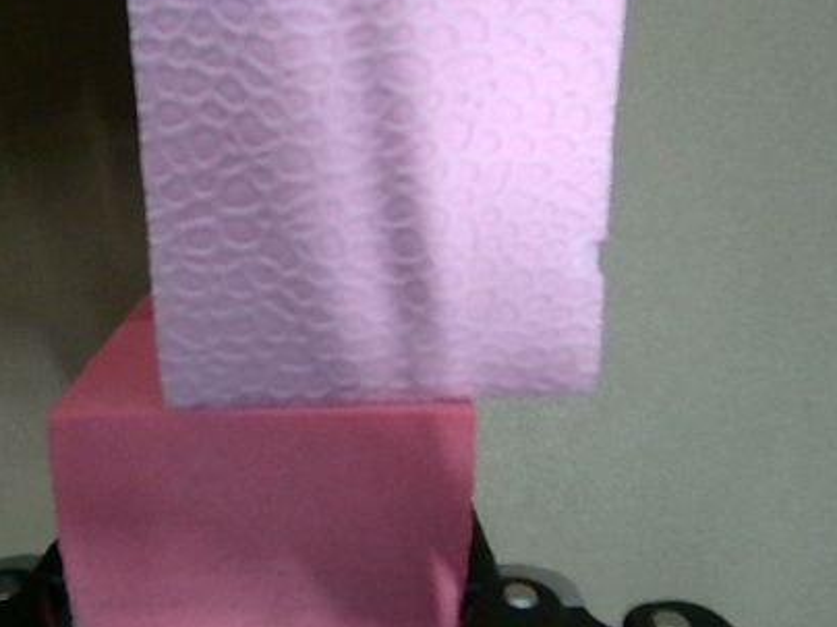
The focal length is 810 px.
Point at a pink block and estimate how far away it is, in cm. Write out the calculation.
Position in the image: (266, 557)
Edge pixels: (59, 517), (469, 517)
Apparent size = 469 - 59 = 410 px
Real size ≈ 5.6 cm
Distance = focal length · real size / apparent size = 810 · 5.6 / 410 = 11.1 cm
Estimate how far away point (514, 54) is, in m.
0.095
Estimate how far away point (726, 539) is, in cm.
19.3
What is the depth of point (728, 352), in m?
0.177
